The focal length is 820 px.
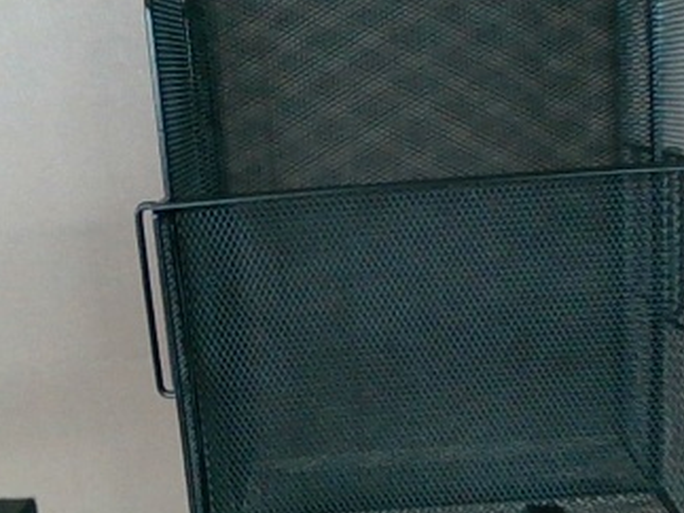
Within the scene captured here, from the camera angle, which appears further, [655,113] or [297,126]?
[297,126]

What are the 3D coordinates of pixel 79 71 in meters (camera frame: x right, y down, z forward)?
(-0.155, -0.109, 0.478)

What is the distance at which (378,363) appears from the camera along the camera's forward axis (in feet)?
1.673

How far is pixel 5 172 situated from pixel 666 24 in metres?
0.378

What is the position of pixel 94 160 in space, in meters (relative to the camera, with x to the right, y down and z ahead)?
(-0.148, -0.058, 0.489)

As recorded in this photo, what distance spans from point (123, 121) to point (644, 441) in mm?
363

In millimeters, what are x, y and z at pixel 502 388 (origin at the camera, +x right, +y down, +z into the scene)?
(100, 82, 513)

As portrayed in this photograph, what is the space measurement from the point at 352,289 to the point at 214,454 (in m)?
0.132

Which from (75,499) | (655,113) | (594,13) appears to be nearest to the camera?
(655,113)

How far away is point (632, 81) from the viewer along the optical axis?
460mm

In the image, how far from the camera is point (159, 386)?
386 millimetres

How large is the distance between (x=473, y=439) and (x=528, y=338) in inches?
2.90

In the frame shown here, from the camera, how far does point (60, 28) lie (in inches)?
18.61

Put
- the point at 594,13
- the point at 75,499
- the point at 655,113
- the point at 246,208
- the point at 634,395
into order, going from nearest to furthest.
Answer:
1. the point at 246,208
2. the point at 655,113
3. the point at 594,13
4. the point at 634,395
5. the point at 75,499

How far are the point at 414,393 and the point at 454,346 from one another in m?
0.039

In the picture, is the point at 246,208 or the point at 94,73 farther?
the point at 94,73

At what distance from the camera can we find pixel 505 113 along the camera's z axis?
1.577 ft

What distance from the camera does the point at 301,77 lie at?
1.565 ft

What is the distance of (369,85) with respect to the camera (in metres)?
0.478

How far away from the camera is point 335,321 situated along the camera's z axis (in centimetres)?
50.4

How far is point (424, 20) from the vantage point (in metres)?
0.470

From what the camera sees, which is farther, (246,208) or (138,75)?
(138,75)

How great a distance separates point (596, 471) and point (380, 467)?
0.133 meters
